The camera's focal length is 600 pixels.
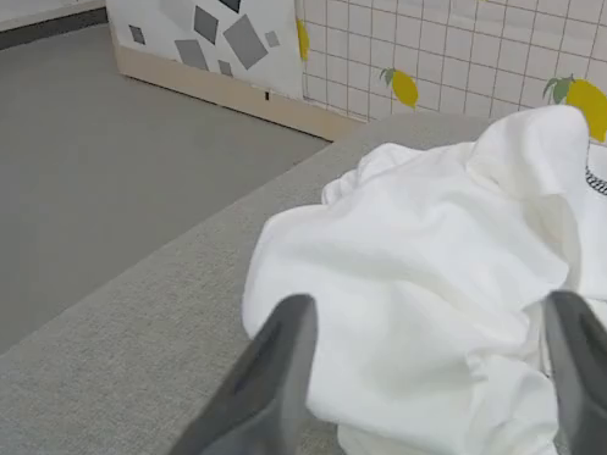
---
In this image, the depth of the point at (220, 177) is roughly 121.2 centimeters.
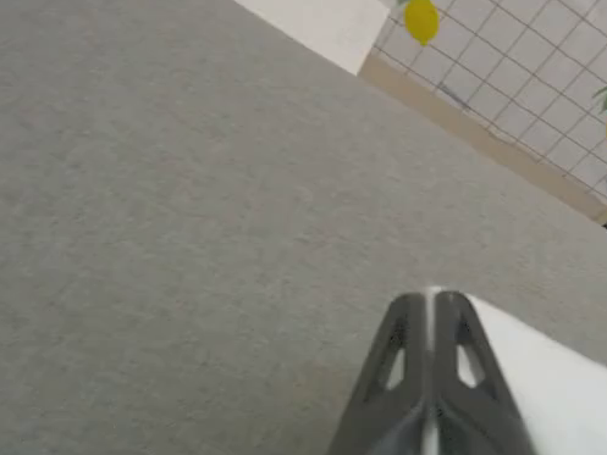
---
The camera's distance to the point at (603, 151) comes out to 85.4 centimeters.
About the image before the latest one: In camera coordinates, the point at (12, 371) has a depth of 28.8 centimeters.
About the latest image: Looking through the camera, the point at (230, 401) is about 20.7 centimeters away.
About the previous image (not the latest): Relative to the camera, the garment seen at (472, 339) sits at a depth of 19.0 centimeters.
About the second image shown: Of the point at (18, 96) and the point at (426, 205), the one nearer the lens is the point at (18, 96).
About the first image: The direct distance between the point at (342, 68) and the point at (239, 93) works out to 29.5 centimeters.
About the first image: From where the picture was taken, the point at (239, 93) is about 140.2 centimeters away.
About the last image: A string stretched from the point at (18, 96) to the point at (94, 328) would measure 10.6 centimeters.
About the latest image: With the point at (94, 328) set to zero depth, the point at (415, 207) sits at 9.0 centimeters.
